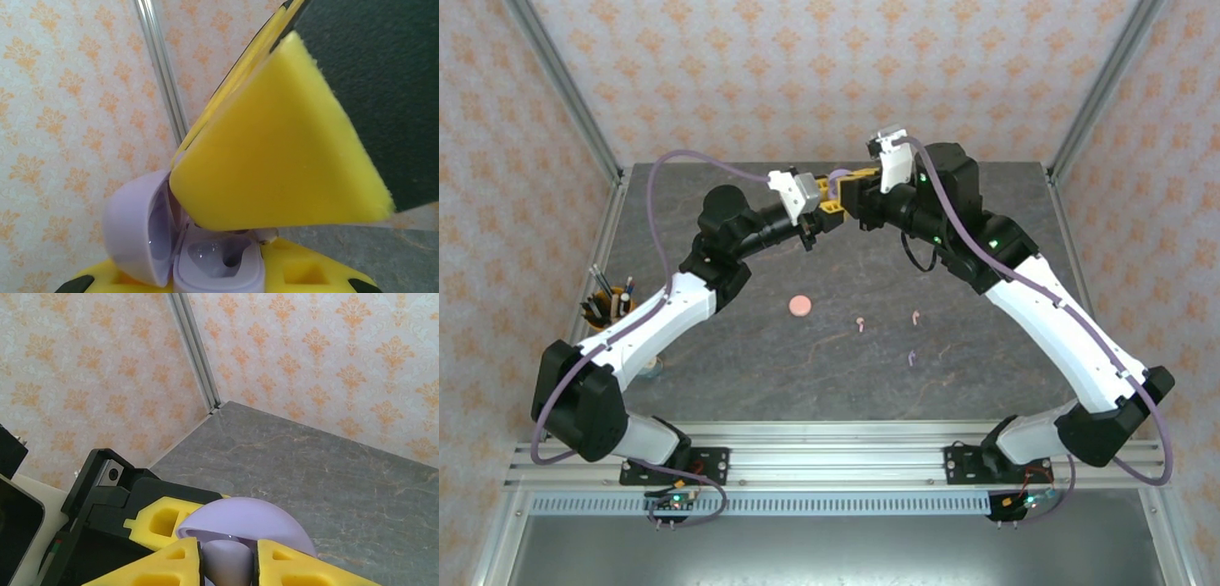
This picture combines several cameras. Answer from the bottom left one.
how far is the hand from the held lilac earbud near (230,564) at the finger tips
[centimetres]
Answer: 0.5 cm
